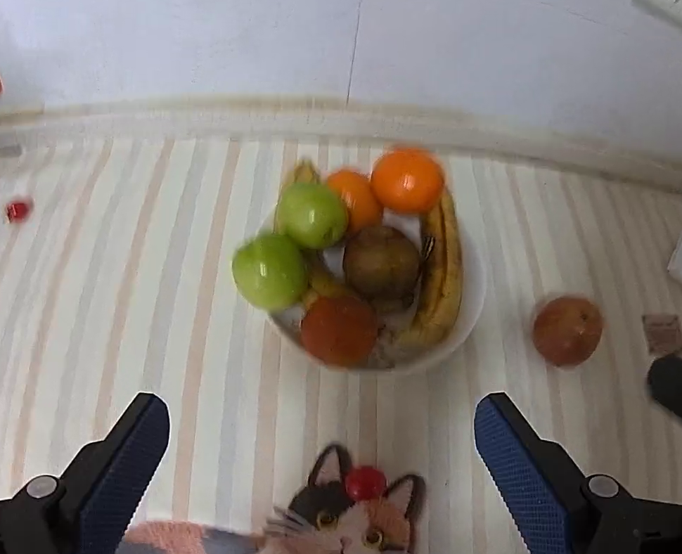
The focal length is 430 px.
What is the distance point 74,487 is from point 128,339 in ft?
1.025

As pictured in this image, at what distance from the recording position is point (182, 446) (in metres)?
0.311

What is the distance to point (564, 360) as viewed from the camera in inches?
13.54

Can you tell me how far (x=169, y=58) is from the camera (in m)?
0.376

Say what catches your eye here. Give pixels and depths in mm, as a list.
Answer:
- fruit plate (473, 292): 371 mm
- striped counter (148, 306): 363 mm

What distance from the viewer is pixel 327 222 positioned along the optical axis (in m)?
0.325

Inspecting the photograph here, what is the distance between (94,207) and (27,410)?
8.82 inches

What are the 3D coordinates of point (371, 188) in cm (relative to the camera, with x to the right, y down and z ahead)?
(2.6, -7.5, 36.1)

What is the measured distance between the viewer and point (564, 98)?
16.58 inches

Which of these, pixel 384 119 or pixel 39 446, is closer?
pixel 39 446

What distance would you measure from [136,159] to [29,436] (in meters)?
0.318

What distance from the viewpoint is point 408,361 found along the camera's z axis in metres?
0.338

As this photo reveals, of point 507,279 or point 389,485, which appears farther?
point 507,279

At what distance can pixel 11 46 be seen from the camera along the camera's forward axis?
0.315 meters

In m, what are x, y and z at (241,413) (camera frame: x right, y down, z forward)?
(-0.080, 0.111, 0.330)

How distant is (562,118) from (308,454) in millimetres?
461

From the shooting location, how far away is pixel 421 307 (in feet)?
1.156

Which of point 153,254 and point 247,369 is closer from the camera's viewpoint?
point 247,369
